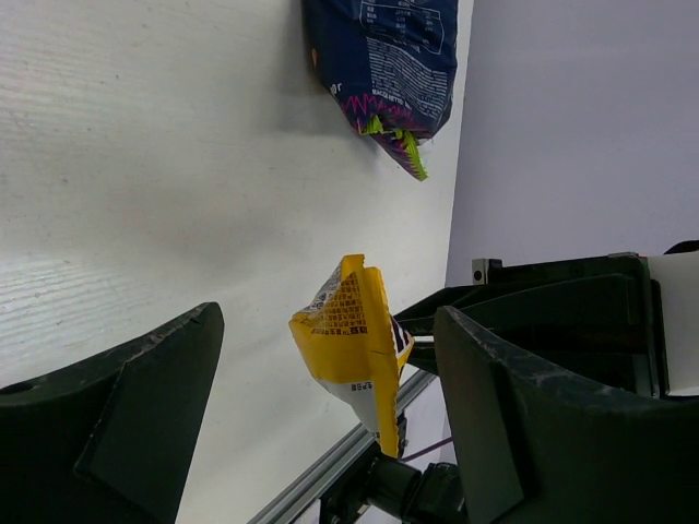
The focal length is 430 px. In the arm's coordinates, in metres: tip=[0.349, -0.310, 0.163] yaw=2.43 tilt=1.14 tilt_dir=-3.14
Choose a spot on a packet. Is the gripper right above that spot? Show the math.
Packet: pixel (355, 328)
Spot straight below the gripper: (98, 262)
Gap right in the picture ≈ 0.009 m
Gap up in the picture ≈ -0.007 m
Picture right, in the arm's axes = (cos(yaw), sin(yaw)) = (cos(2.43), sin(2.43)) = (-0.757, 0.653)
Picture up, in the arm's axes = (-sin(yaw), cos(yaw)) = (-0.653, -0.757)
Move = gap right × picture right + gap up × picture up = 0.009 × (-0.757, 0.653) + (-0.007) × (-0.653, -0.757) = (-0.002, 0.011) m
Target = tip + move = (0.349, -0.310) + (-0.002, 0.011) = (0.347, -0.299) m
Length of the move = √((-0.002)² + 0.011²) = 0.011 m
Lined up (within 0.02 m)? 0.011 < 0.02, so yes
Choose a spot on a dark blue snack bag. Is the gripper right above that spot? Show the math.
Dark blue snack bag: pixel (388, 55)
Spot straight below the gripper: (98, 262)
Gap right in the picture ≈ 0.173 m
Gap up in the picture ≈ 0.121 m
Picture right, in the arm's axes = (cos(yaw), sin(yaw)) = (cos(2.43), sin(2.43)) = (-0.757, 0.653)
Picture up, in the arm's axes = (-sin(yaw), cos(yaw)) = (-0.653, -0.757)
Move = gap right × picture right + gap up × picture up = 0.173 × (-0.757, 0.653) + 0.121 × (-0.653, -0.757) = (-0.210, 0.021) m
Target = tip + move = (0.349, -0.310) + (-0.210, 0.021) = (0.139, -0.289) m
Length of the move = √((-0.210)² + 0.021²) = 0.211 m
Lined up (within 0.02 m)? 0.211 ≥ 0.02, so no
